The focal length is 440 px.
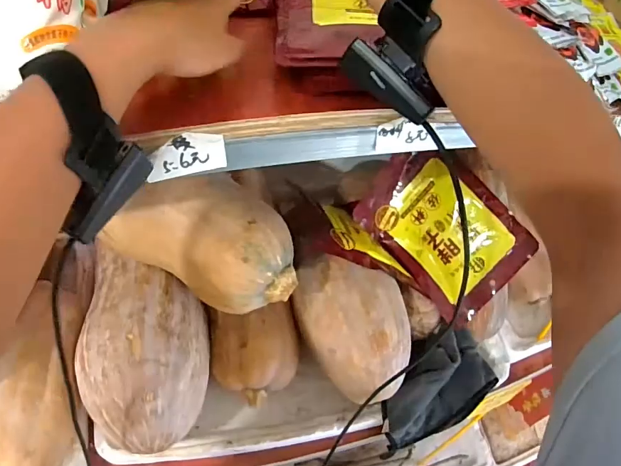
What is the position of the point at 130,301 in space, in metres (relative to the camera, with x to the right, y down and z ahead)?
(-0.185, 0.071, 0.422)

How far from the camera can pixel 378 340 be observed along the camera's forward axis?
1.554 feet

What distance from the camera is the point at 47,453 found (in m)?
0.357

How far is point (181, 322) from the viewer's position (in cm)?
45.0

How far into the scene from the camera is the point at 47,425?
14.21 inches

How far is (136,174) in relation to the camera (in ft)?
0.841

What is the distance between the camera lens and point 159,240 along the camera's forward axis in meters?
0.419

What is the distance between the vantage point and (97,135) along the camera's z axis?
0.638ft

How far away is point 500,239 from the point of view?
1.829 feet

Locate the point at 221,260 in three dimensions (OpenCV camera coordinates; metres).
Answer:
(-0.081, 0.025, 0.397)

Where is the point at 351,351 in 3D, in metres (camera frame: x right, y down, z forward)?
(0.049, 0.129, 0.472)

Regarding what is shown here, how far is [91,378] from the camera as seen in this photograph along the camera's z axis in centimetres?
38.7
